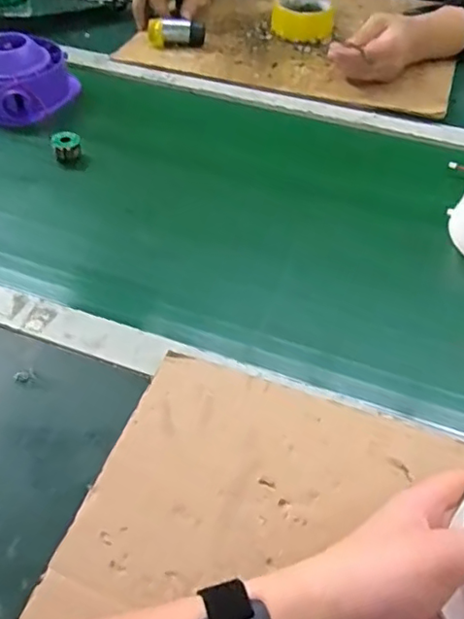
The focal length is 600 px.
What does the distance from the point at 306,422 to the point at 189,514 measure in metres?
0.107

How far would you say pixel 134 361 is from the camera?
18.62 inches

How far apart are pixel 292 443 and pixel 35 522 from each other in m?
0.177

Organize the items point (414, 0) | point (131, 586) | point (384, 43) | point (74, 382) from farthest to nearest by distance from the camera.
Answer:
point (414, 0) → point (384, 43) → point (74, 382) → point (131, 586)

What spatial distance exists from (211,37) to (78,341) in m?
0.604

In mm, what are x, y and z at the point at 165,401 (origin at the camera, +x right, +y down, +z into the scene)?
(-49, 68, 443)

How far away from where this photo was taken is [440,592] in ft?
0.944

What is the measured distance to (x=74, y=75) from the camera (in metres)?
0.774

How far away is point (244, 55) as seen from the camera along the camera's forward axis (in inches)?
33.43

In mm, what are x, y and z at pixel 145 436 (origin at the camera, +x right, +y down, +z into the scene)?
(-61, 89, 422)

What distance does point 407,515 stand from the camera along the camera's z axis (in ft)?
1.074

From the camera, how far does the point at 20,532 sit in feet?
1.234

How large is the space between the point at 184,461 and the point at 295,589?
0.132 meters

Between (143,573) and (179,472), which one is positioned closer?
(143,573)

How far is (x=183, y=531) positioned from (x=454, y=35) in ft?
2.514

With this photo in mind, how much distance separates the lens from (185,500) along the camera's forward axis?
39.0cm

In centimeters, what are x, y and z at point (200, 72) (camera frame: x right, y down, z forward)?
(-4.5, -33.4, 83.5)

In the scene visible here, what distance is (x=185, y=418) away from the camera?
0.434 m

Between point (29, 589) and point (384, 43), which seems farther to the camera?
point (384, 43)

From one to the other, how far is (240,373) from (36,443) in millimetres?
156

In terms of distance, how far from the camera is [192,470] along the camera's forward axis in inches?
15.92

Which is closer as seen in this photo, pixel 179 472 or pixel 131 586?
pixel 131 586

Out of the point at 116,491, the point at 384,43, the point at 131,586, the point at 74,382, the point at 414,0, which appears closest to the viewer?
the point at 131,586
